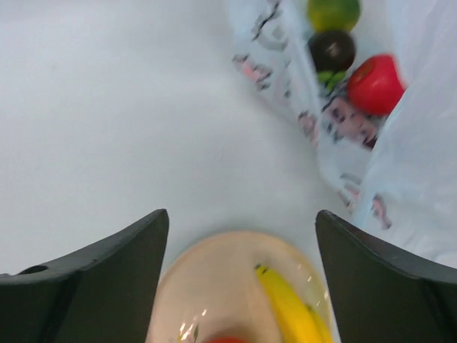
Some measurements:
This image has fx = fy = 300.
**Question:** Between the claim that the red apple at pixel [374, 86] is further left than the banana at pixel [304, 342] and the claim that the banana is further left than the red apple, which is correct, the first claim or the second claim?
**Answer:** the second claim

**Question:** Moving sideways, through which edge could the banana leave the frame after the shorter trip: right or left?
**Answer:** right

**Question:** If pixel rows were numbered from the bottom of the photo upward, which of the red apple or the banana would sit on a higher-numbered row?
**Answer:** the red apple

**Question:** If this picture were projected onto a translucent screen, which side would the red apple be on for someone watching from behind it: right or left?
**Answer:** left

